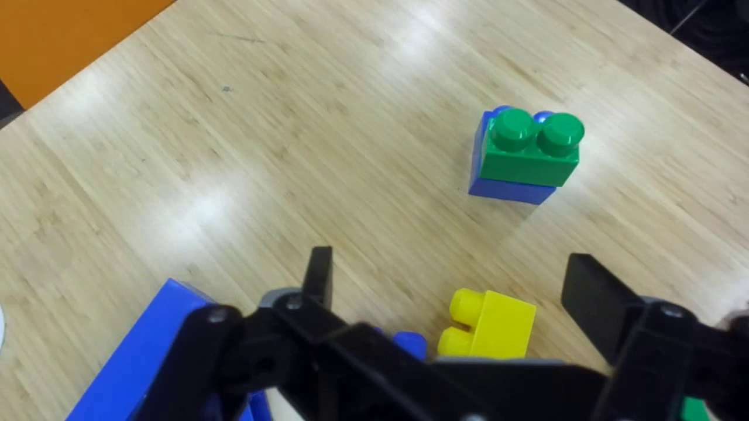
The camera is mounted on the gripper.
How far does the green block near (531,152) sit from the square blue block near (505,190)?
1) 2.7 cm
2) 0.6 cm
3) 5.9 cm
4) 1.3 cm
3)
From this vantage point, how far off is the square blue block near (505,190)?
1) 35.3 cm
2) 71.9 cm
1)
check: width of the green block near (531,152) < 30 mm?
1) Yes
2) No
2)
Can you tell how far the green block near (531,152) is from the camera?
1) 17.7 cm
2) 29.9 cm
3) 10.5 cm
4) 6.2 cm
2)
